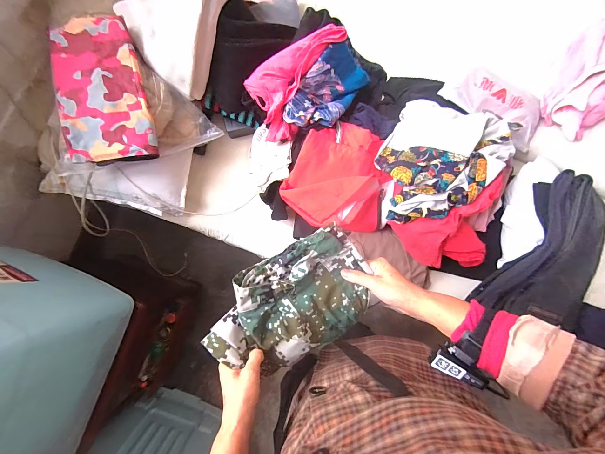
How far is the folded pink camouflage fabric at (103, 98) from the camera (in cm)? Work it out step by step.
Edges: (84, 16), (112, 161)
Real size ≈ 33.7 cm
Apparent size = √((112 - 84)² + (161 - 16)²) = 148 px
Focal length ≈ 270 px
Depth = focal length · real size / apparent size = 270 · 33.7 / 148 = 61.5 cm
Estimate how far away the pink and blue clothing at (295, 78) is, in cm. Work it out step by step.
Edges: (266, 139), (365, 73)
Real size ≈ 29.2 cm
Apparent size = √((365 - 266)² + (139 - 73)²) = 119 px
Depth = focal length · real size / apparent size = 270 · 29.2 / 119 = 66.3 cm
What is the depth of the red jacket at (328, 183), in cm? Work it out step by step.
Edges: (284, 180), (391, 180)
Real size ≈ 26.2 cm
Apparent size = 391 - 284 = 107 px
Depth = focal length · real size / apparent size = 270 · 26.2 / 107 = 66.1 cm
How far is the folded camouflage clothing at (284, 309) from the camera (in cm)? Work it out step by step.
Edges: (206, 350), (365, 262)
Real size ≈ 28.8 cm
Apparent size = √((365 - 206)² + (350 - 262)²) = 182 px
Depth = focal length · real size / apparent size = 270 · 28.8 / 182 = 42.7 cm
